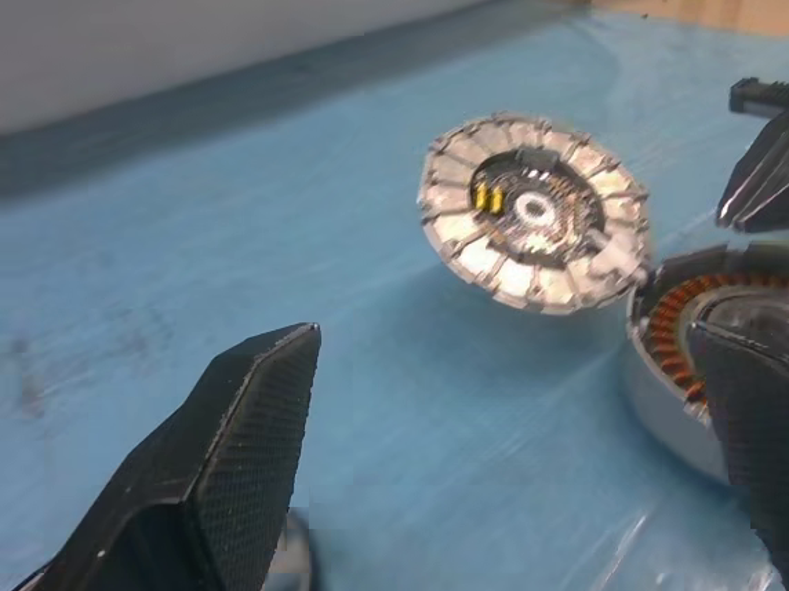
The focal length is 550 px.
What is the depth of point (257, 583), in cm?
7.2
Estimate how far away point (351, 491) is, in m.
0.17
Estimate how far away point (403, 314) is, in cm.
23.7
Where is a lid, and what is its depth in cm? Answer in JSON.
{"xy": [534, 214], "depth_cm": 20.5}
